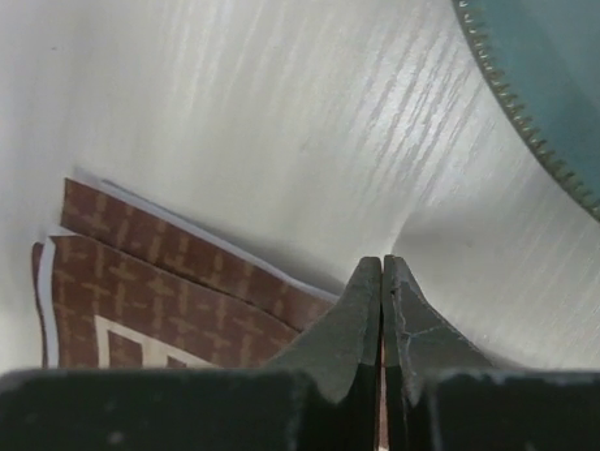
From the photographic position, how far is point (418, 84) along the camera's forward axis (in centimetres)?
14.1

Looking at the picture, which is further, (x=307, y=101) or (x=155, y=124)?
(x=155, y=124)

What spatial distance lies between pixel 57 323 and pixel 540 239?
17.9 cm

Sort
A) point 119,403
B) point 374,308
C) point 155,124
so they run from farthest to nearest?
point 155,124
point 374,308
point 119,403

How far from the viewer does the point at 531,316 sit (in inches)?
5.63

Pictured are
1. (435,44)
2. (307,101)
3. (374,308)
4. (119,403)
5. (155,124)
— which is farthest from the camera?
(155,124)

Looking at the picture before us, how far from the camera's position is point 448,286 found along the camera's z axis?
152 millimetres

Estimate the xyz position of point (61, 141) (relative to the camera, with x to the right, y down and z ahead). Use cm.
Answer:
(-8.0, -2.9, 20.6)

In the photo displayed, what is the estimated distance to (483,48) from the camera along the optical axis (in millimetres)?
113

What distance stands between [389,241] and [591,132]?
0.210ft

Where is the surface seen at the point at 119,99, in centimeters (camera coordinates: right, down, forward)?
(-5.7, -4.0, 18.9)

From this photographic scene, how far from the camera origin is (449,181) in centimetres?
14.4

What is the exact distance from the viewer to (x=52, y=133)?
207mm

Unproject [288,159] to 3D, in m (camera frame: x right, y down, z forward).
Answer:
(-0.003, -0.019, 0.165)

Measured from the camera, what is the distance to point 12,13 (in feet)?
0.657

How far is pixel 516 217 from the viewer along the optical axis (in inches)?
5.43

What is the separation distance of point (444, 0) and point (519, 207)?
5.5 centimetres

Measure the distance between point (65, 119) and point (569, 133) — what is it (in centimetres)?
16.3

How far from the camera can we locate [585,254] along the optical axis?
0.132m

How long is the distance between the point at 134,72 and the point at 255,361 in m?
0.099

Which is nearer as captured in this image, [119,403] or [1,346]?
[119,403]

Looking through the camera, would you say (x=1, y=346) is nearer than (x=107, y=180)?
No

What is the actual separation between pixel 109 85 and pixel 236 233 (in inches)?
2.47
